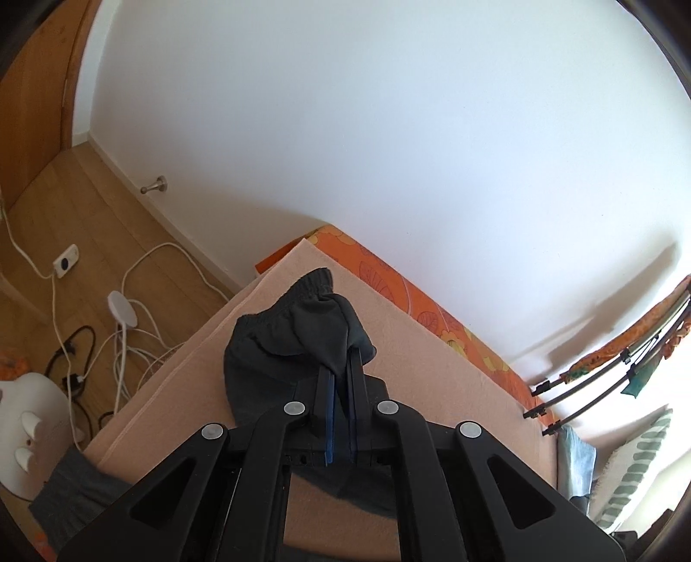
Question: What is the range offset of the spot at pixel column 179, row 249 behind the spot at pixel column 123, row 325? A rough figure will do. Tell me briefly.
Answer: Roughly 24 cm farther from the camera.

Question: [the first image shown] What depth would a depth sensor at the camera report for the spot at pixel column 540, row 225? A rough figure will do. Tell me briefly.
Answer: Approximately 32 cm.

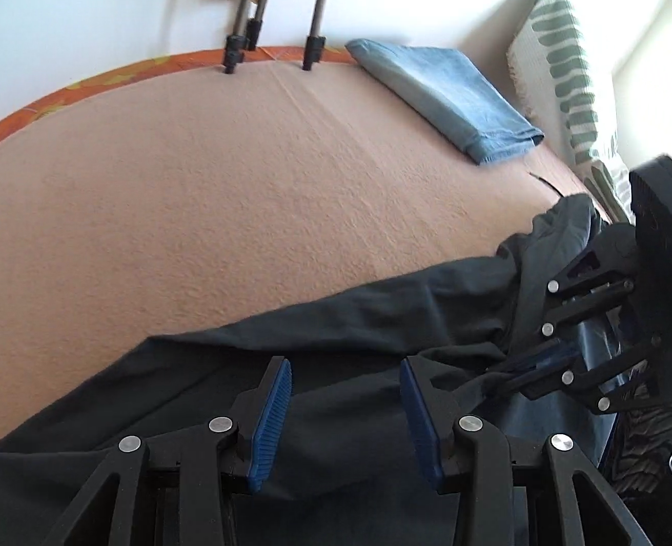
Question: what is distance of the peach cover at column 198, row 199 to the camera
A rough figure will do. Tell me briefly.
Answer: It's roughly 20 cm from the lens.

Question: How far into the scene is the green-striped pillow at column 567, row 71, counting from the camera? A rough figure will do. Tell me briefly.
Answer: Looks like 48 cm.

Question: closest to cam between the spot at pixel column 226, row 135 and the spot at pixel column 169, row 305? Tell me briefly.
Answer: The spot at pixel column 169, row 305 is closer.

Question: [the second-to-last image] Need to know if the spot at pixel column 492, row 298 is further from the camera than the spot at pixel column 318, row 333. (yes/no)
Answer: Yes.

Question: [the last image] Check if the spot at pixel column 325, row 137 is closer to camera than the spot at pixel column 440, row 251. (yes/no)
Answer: No.

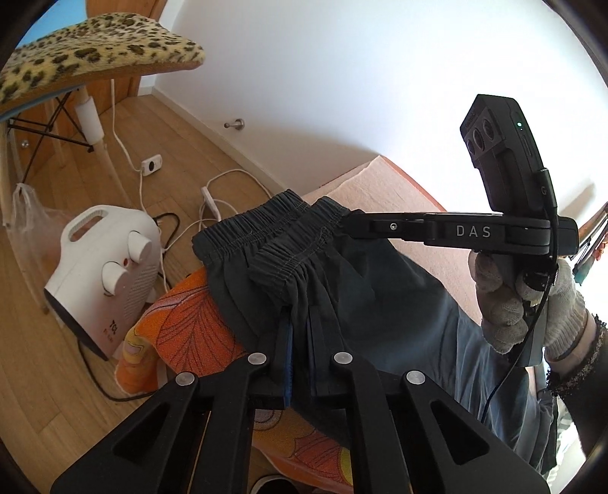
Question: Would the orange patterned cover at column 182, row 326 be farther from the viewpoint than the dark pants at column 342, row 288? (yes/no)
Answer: No.

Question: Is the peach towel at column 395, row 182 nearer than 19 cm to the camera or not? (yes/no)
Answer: No.

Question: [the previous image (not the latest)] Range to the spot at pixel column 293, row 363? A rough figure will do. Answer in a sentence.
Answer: The spot at pixel column 293, row 363 sits about 15 cm away.

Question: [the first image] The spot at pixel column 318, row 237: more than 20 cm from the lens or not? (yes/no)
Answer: Yes.

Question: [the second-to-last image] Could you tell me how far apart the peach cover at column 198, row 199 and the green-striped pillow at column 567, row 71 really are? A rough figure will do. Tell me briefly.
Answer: roughly 82 cm

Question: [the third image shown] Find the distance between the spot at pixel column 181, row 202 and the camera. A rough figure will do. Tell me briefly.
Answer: 58 cm or so.

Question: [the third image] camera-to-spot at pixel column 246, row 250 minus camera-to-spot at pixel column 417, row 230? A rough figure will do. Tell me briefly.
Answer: 3 cm.

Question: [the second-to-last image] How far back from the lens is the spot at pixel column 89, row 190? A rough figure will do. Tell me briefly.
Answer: It's about 18 cm away.

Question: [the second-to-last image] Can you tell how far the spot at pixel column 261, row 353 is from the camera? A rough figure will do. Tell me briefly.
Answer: It's about 15 cm away.

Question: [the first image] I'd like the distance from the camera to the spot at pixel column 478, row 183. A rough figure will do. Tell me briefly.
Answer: 33 cm, roughly.

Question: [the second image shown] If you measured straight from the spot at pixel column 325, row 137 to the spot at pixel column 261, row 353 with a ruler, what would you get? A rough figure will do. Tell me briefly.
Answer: Roughly 21 cm in a straight line.

